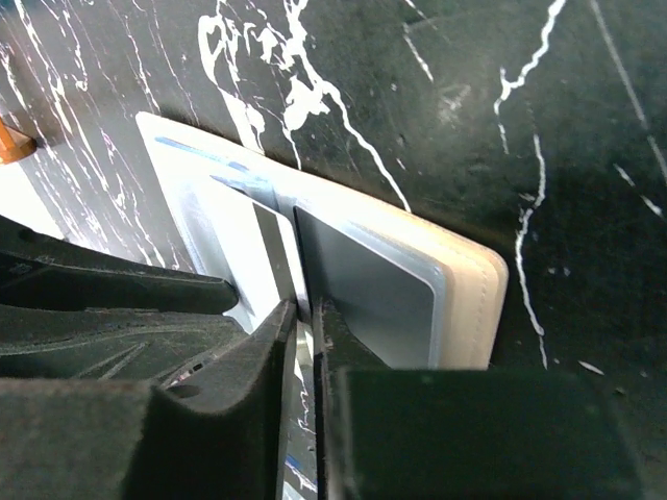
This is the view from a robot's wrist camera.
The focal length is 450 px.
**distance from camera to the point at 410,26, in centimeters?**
Roughly 8.3 centimeters from the viewpoint.

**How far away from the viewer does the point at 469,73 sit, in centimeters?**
8.0 centimeters.

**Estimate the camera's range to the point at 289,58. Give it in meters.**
Approximately 0.110 meters.

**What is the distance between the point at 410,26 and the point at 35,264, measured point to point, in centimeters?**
Best guess: 14.9 centimeters.

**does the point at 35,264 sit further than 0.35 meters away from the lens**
No

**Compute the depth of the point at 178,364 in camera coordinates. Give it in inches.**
Depth: 6.8 inches.

